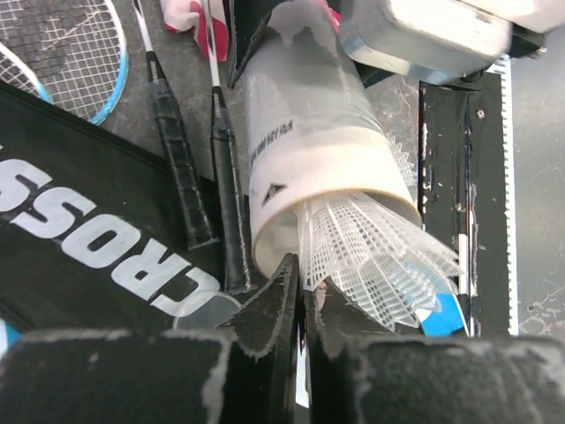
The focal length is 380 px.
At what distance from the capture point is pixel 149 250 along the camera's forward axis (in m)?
0.352

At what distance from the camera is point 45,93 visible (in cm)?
37.0

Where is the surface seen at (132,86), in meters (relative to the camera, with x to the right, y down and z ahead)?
(-0.154, -0.130, 0.403)

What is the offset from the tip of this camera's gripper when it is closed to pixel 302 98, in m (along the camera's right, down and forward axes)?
(0.001, -0.066, 0.010)

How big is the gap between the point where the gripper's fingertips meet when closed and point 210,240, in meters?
0.215

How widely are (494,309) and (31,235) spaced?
0.480 meters

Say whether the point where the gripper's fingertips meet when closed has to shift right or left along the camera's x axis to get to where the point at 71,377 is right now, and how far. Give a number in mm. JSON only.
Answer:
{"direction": "left", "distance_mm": 25}

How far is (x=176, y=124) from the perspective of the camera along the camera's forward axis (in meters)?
0.369

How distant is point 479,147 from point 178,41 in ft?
1.231

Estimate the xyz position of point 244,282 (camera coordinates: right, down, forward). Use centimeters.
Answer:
(-3.4, 6.4, 35.0)

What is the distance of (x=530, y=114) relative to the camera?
484mm

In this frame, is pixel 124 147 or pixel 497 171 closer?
pixel 124 147

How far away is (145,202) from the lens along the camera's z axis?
36.1 centimetres

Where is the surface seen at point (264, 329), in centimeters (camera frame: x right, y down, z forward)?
(-0.4, 2.4, 7.8)

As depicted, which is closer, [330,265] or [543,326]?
[330,265]

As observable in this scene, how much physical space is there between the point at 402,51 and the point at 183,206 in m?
0.285

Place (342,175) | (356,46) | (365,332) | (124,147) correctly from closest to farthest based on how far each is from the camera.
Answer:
1. (365,332)
2. (356,46)
3. (342,175)
4. (124,147)

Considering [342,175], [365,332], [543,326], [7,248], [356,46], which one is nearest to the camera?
[365,332]

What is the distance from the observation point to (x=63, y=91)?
0.385m

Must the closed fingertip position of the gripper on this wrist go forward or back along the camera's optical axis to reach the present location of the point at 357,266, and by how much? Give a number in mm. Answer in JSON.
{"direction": "back", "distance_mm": 27}

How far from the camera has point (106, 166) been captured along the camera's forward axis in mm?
360

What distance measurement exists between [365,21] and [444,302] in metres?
0.371

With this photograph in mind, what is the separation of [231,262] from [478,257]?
0.293 meters

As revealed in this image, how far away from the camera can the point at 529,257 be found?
1.477 feet

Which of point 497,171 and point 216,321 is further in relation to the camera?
point 497,171

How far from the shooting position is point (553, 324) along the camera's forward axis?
1.449ft
